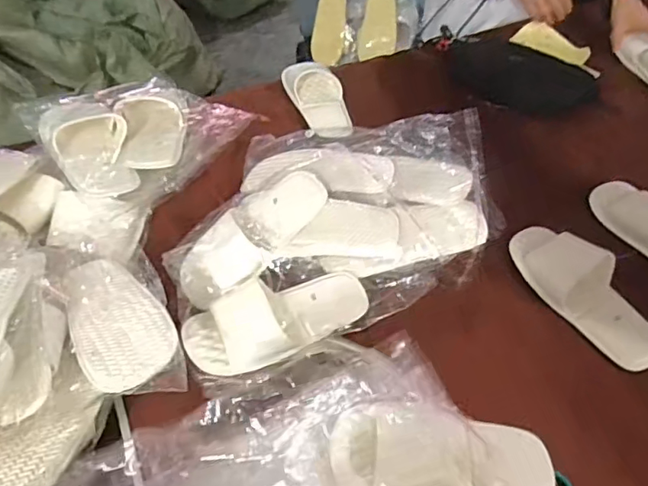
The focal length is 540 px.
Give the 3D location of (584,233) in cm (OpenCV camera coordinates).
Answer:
(39.5, -1.5, 81.7)

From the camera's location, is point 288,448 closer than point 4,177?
Yes

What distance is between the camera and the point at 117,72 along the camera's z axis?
1.042m

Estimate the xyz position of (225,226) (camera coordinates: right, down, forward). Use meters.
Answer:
(-0.131, -0.022, 0.713)

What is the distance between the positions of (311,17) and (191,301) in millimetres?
1310

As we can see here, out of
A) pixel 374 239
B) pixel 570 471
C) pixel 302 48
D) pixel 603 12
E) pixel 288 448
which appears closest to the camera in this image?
pixel 288 448

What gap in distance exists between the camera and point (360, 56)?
5.199 ft

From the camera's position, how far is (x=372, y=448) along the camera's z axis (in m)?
0.542

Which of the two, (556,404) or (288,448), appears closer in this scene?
(288,448)

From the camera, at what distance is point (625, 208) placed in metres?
0.790

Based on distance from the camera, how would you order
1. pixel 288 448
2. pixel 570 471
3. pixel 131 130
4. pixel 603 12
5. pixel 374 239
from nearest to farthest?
pixel 288 448 → pixel 570 471 → pixel 374 239 → pixel 131 130 → pixel 603 12

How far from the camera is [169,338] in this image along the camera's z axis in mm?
573

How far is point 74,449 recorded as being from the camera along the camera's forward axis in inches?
20.77

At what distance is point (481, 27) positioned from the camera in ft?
3.912

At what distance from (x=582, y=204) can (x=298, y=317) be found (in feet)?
1.598

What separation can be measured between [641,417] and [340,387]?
1.139 ft

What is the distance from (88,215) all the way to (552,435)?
25.24 inches

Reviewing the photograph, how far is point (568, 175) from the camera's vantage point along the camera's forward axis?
0.871 metres

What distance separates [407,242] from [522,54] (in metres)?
0.570

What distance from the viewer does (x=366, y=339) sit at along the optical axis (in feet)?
2.257

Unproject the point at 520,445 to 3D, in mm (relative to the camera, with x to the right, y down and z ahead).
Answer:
(206, 212, 569)

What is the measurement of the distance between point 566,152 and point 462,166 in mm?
249

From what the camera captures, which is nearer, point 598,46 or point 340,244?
point 340,244
